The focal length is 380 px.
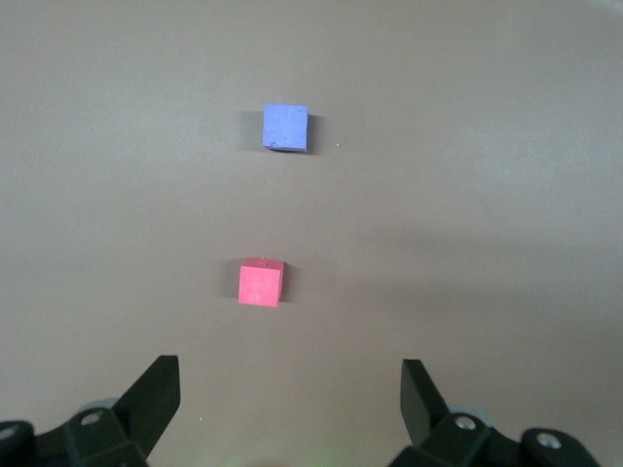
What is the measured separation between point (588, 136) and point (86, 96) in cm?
79.0

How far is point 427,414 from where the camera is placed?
114 mm

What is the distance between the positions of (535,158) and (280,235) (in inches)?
16.77

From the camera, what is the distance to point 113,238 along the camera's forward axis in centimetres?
61.6

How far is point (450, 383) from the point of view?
2.147ft

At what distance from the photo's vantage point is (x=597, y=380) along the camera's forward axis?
2.144ft

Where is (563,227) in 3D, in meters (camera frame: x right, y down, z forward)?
(0.407, -0.017, 0.613)

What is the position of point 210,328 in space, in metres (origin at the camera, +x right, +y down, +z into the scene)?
(-0.176, 0.154, 0.640)

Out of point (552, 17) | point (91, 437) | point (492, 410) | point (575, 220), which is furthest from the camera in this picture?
point (492, 410)

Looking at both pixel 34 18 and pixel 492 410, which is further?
pixel 492 410

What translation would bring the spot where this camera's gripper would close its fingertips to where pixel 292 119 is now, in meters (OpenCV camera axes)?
(-0.021, -0.229, 0.366)

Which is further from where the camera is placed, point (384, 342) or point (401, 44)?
point (384, 342)

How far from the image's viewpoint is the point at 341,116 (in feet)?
1.923

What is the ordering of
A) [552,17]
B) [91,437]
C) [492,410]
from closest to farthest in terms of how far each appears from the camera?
[91,437] → [552,17] → [492,410]

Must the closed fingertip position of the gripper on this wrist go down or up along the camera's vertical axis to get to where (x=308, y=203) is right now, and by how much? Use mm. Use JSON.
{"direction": "up", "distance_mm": 117}

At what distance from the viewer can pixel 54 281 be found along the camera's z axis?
627mm

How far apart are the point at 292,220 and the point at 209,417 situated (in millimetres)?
383

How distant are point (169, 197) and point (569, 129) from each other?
0.644 metres

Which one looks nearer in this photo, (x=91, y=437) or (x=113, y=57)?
(x=91, y=437)

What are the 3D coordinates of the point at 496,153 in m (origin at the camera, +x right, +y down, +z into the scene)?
(0.289, -0.134, 0.595)

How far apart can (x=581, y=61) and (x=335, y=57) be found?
14.87 inches

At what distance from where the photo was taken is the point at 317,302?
0.633 metres

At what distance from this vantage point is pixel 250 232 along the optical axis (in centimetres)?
61.5

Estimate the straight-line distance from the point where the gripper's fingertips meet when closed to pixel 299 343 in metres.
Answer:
0.495

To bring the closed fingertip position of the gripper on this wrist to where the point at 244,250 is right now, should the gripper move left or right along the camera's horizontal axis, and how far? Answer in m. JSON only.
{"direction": "left", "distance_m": 0.104}

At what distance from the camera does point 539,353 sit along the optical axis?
64.6cm

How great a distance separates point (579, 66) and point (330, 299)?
0.531 metres
